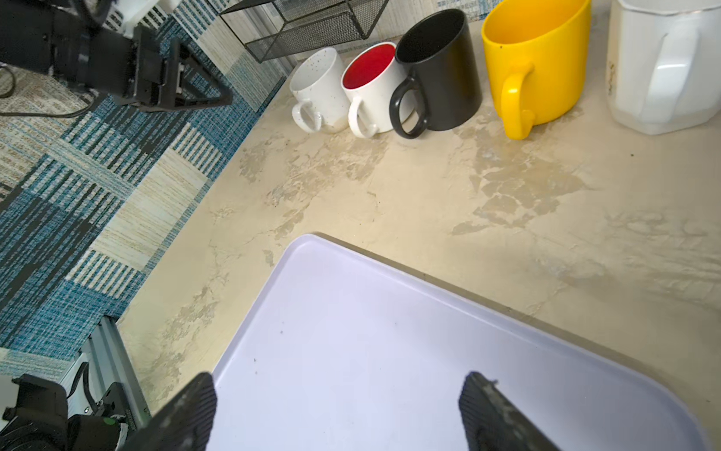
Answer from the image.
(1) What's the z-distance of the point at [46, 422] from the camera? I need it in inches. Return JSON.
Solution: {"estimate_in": 11.3}
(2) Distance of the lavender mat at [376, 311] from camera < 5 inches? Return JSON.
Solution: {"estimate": false}
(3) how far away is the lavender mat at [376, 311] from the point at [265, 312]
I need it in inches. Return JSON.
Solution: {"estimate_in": 6.3}
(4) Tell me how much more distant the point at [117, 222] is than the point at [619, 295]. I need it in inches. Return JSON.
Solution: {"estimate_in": 14.0}
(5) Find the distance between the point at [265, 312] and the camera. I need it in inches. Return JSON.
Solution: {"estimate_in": 14.6}
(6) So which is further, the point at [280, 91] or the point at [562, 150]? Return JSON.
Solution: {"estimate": "point at [280, 91]"}
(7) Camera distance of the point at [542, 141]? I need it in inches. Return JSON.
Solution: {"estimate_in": 12.3}
